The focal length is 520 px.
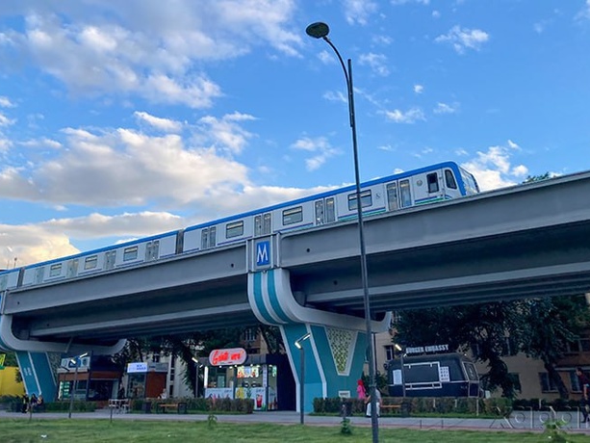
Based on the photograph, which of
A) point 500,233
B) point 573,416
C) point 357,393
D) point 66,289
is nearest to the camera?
point 500,233

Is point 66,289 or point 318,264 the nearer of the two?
point 318,264

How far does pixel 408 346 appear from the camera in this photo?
41642 mm

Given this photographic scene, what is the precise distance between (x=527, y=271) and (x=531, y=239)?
1.54 meters

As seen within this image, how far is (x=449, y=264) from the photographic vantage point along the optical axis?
973 inches

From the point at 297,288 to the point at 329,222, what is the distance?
4999mm

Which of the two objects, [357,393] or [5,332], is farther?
[5,332]

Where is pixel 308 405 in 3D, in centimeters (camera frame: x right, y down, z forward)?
(72, 989, 2799)

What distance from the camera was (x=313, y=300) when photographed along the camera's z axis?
95.0 ft

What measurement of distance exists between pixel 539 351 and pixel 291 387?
722 inches

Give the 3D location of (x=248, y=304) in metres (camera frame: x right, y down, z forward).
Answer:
(-2.75, 4.96, 31.10)

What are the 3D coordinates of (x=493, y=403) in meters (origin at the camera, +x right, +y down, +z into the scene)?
(8.80, 8.06, 23.07)

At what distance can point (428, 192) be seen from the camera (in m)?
25.0

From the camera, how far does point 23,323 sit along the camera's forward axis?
4522cm

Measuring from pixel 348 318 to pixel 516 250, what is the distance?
11319 mm

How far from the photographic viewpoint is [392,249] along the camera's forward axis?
23.6m

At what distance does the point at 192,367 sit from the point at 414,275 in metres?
35.7

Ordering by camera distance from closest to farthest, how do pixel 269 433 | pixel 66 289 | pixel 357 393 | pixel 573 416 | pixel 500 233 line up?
pixel 269 433 < pixel 500 233 < pixel 573 416 < pixel 357 393 < pixel 66 289

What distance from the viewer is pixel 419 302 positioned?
29.4 meters

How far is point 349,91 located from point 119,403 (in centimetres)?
3611

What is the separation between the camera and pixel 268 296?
88.5 feet

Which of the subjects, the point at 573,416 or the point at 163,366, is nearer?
the point at 573,416

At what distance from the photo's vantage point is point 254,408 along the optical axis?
34.6m
